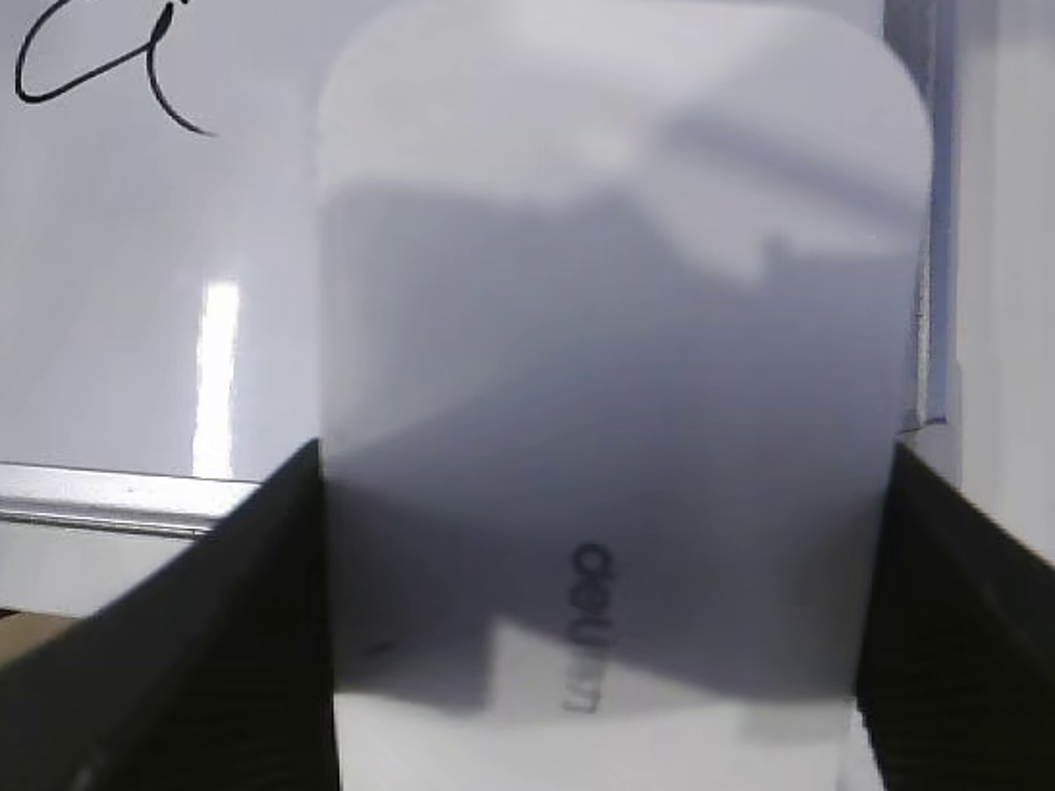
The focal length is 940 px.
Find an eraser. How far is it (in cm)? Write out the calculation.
Location: (616, 348)
Edge pixels: (324, 391), (903, 391)
Size in the image = 903 − 324 = 579 px
Actual size ≈ 6.2 cm
Depth = focal length × actual size ÷ size in the image = 940 × 6.2 ÷ 579 = 10.1 cm
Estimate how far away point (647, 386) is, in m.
0.100
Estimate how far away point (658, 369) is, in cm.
9.9
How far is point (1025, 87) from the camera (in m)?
0.252
